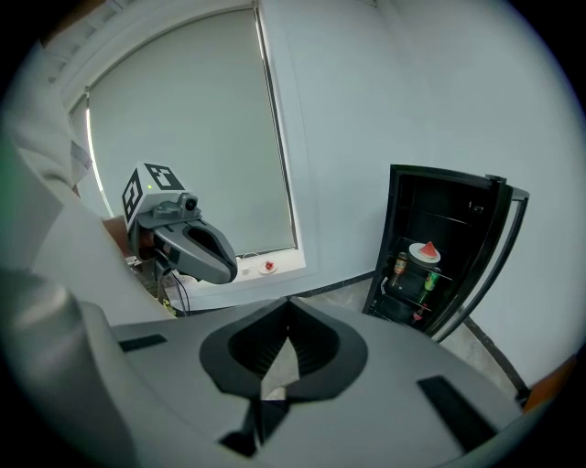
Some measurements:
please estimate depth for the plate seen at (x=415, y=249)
20.3 inches.
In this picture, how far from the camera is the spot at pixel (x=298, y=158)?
28.3 inches.
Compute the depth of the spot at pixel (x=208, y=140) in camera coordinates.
27.7 inches.
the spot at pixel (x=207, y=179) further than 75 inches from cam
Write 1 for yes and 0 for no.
0
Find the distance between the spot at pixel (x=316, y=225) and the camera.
35.5 inches.
